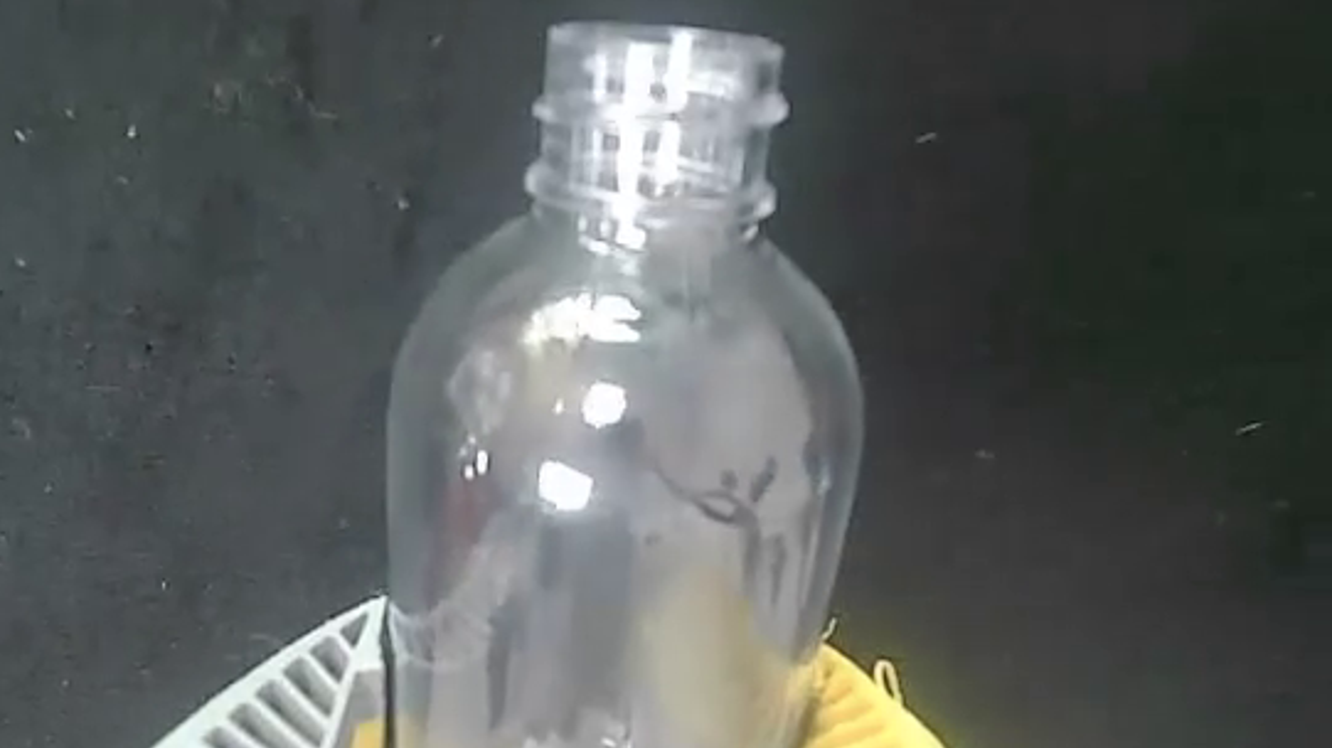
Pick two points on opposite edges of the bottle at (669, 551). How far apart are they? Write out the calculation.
Actual size ≈ 4.1 cm
Edges: (390, 551), (838, 551)
Apparent size = 838 − 390 = 448 px
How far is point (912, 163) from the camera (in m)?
0.176
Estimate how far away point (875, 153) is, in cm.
17.6
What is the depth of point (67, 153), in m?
0.184
